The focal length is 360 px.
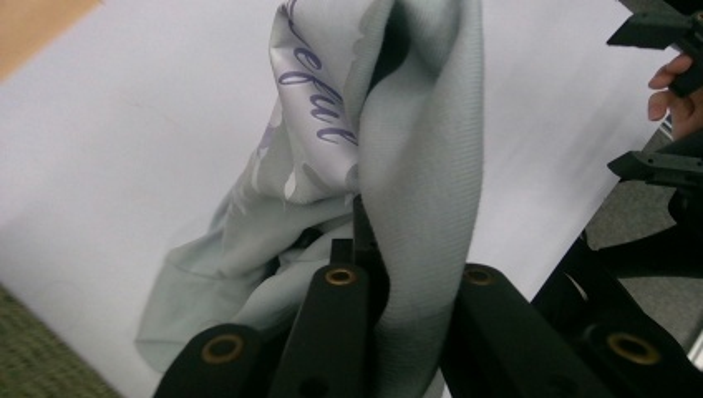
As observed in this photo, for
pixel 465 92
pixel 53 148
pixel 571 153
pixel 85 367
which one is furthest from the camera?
pixel 571 153

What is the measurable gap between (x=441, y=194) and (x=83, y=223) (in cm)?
35.1

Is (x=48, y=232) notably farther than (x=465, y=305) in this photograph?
Yes

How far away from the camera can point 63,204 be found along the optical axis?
0.312 meters

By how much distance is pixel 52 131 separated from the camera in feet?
1.045

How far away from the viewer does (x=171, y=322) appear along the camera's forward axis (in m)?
0.310

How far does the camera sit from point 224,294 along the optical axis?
12.38 inches

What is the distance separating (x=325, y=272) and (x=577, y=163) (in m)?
0.383

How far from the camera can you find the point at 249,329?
0.064m

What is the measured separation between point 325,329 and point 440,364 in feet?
0.102

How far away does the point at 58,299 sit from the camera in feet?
0.990

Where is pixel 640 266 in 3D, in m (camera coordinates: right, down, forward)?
(0.432, 0.100, 0.533)

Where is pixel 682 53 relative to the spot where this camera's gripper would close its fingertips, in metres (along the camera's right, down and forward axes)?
(0.213, -0.105, 0.127)

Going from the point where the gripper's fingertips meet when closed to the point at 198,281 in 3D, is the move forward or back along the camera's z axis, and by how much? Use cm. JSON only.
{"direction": "forward", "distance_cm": 20.1}

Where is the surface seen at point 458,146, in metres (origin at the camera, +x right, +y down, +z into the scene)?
(0.020, -0.010, 0.067)

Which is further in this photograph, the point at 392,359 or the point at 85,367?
the point at 85,367

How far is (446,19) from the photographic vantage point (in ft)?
0.245

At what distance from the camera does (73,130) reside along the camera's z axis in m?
0.321

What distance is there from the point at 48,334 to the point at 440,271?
358 mm

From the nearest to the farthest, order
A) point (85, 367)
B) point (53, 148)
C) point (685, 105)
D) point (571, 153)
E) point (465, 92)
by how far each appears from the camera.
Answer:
1. point (465, 92)
2. point (685, 105)
3. point (85, 367)
4. point (53, 148)
5. point (571, 153)

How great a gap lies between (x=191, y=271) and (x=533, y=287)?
12.59 inches

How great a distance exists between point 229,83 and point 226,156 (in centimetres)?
7.1

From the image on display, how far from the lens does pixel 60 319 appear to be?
0.300 meters

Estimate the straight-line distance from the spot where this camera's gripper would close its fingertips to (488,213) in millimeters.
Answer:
272

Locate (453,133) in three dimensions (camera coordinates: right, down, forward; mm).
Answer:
(19, -12, 67)

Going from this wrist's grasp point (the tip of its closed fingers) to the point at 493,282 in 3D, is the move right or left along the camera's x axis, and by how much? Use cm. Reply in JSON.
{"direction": "right", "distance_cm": 2.0}

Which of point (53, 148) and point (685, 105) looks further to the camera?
point (53, 148)
